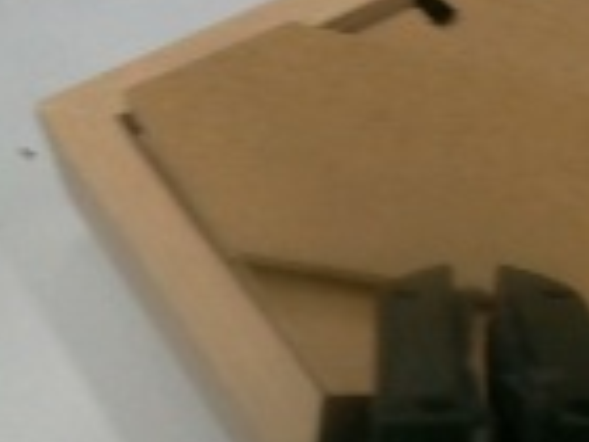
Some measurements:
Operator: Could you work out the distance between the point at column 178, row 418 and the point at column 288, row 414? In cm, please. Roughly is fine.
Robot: Best guess: 5cm.
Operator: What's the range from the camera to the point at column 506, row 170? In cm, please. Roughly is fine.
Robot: 11cm from the camera.
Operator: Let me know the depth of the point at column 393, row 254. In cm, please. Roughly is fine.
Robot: Close to 10cm.
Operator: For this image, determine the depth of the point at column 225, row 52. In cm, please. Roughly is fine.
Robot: Depth: 13cm.
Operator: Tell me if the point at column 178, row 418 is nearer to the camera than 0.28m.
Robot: yes
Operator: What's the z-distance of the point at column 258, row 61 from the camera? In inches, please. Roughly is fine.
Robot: I'd say 5in.
